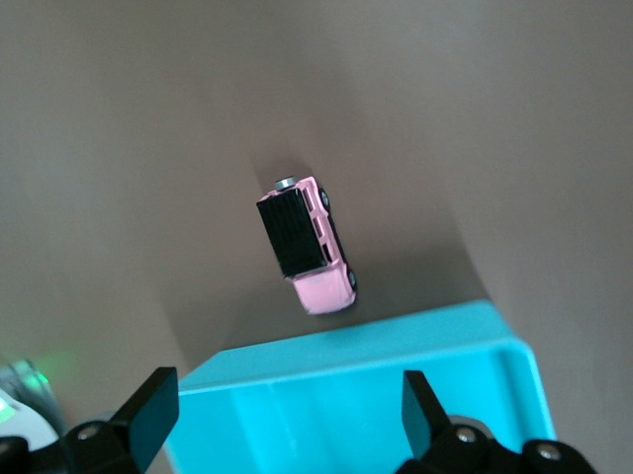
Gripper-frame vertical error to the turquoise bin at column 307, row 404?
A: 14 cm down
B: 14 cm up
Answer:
A
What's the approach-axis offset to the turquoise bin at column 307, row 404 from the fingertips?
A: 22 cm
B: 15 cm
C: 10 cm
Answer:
A
